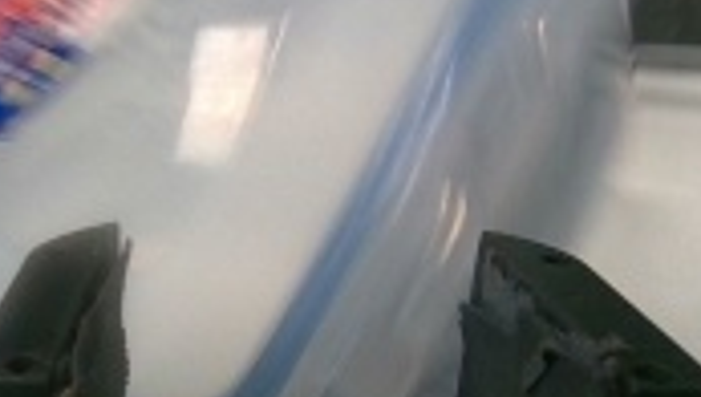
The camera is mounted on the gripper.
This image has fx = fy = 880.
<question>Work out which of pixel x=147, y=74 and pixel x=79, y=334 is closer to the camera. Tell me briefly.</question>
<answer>That would be pixel x=79, y=334.</answer>
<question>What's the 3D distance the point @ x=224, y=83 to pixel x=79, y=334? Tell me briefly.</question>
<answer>Looks like 15.2 centimeters.</answer>
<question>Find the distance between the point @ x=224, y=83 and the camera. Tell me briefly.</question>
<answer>Close to 22.1 centimeters.</answer>
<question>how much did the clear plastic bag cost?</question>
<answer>can't tell from the photo</answer>
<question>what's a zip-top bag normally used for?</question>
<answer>storing food or small items</answer>
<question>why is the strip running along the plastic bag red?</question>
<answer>It isn't red, the strip along the bag is blue.</answer>
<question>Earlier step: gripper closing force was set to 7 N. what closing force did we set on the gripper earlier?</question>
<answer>It was set to 7 N.</answer>
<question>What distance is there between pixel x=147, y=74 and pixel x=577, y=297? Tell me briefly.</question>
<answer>16.7 centimeters</answer>
